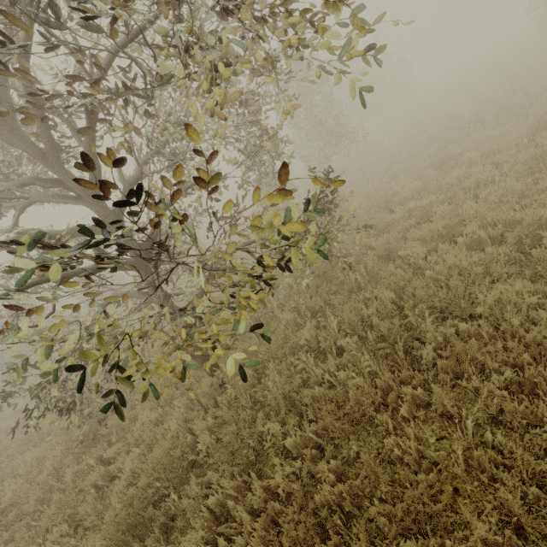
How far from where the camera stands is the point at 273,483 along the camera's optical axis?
3271 mm

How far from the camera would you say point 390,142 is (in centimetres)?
1488

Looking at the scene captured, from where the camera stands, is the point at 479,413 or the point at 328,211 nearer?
the point at 479,413

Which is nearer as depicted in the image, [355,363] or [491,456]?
[491,456]

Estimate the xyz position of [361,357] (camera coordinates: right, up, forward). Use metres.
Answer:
(1.30, -1.25, 4.07)

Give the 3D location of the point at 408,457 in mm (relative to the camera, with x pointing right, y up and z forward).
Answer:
(1438, -1955, 2902)

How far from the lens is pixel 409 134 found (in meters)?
14.4

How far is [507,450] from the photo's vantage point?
2.54 metres

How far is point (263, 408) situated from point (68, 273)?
12.1 ft

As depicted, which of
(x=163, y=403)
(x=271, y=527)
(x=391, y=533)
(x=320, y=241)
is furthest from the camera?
(x=163, y=403)

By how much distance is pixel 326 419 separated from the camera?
11.4 ft

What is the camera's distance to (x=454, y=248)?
548 cm

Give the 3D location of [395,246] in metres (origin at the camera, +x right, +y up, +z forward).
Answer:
(2.90, 0.64, 6.52)

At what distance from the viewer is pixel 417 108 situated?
21.1 m

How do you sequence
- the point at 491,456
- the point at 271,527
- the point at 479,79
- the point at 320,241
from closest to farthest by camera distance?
the point at 320,241 < the point at 491,456 < the point at 271,527 < the point at 479,79

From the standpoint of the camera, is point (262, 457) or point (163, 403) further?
point (163, 403)

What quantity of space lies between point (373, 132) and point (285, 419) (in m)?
22.5

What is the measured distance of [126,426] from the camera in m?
5.90

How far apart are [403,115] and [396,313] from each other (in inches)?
847

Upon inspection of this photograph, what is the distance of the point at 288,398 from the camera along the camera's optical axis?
4.17 m

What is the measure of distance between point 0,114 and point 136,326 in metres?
9.97

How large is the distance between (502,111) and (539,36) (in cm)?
1741

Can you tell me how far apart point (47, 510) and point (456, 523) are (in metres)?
6.73
